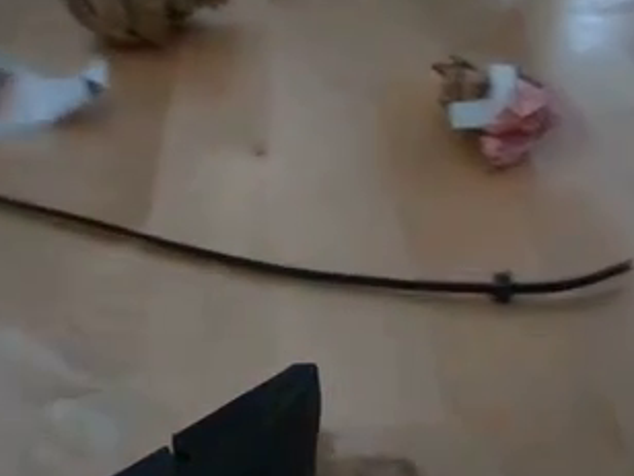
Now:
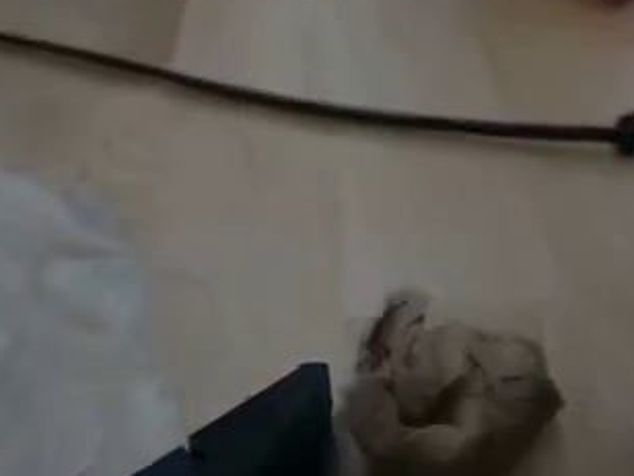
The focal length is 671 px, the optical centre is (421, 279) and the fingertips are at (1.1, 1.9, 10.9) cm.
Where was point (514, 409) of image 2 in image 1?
out of view
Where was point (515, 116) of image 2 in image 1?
[418, 271]
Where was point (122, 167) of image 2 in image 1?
[104, 320]
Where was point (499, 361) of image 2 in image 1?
out of view
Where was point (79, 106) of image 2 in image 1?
[69, 263]
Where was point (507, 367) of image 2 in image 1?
out of view
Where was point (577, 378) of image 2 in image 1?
out of view
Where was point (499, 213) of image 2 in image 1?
[399, 354]
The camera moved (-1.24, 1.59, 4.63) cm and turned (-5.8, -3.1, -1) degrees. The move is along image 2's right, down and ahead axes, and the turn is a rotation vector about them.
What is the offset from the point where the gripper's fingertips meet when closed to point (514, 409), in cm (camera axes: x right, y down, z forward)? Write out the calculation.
In image 1: out of view, so can't triangulate
Estimated depth ≈ 9.5 cm
Right of the camera = (x − centre x) × depth / focal length = (514 − 421) × 9.5 / 671 = 1.3 cm
Down from the camera = (y − centre y) × depth / focal length = (409 − 279) × 9.5 / 671 = 1.8 cm
From the fingertips = (right, down, depth) − fingertips = (1.3, 1.8, 9.5) − (1.1, 1.9, 10.9) = (0.2, -0.1, -1.4) cm
Between the fingers? yes
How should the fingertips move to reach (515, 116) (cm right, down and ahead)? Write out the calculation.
In image 1: (418, 271)
Lens distortion: small
Without the rotation = (418, 271) rotated by (5.8, 3.1, 1) degrees = (455, 203)
Shift in y = 203 − 116 = 87 px
Pixels from centre = 203 − 279 = -76 px
Depth = (focal length × move down − pixels from centre × move ahead) / shift = (671 × 1.59 − (-76) × 4.63) / 87 = (1066.89 − (-351.88)) / 87 = 1418.77 / 87 = 16.3 cm
Right of the camera = (x − centre x) × depth / focal length = (515 − 421) × 16.3 / 671 = 2.3 cm
Down from the camera = (y − centre y) × depth / focal length = (116 − 279) × 16.3 / 671 = -4.0 cm
From the fingertips = (right, down, depth) − fingertips = (2.3, -4.0, 16.3) − (1.1, 1.9, 10.9) = (1.2, -5.9, 5.4) cm
Between the fingers? no
